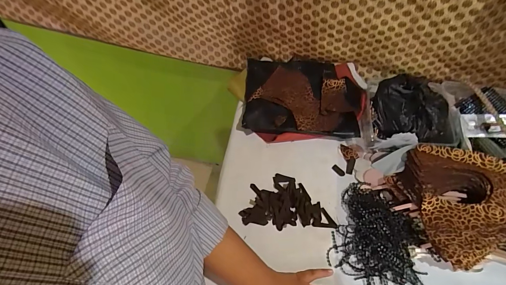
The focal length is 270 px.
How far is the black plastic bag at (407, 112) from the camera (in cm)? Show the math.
Opposite edges: (372, 108), (449, 108)
Real size ~ 15.1 cm
Size in the image = 449 - 372 = 77 px
Depth = focal length * real size / size in the image = 270 * 15.1 / 77 = 52.9 cm
